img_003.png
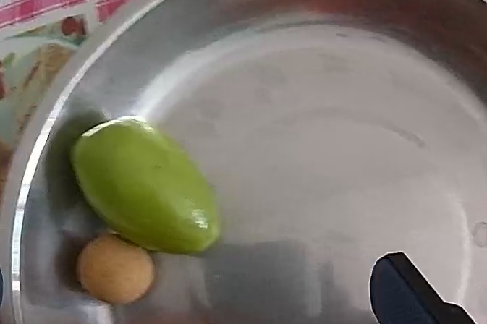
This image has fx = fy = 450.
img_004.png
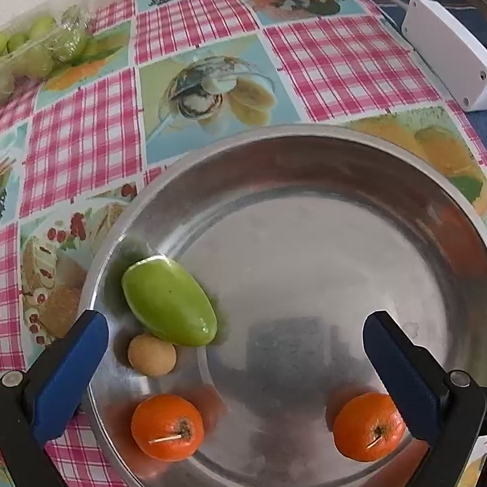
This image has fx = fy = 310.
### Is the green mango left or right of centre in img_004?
left

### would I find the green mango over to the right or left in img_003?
left

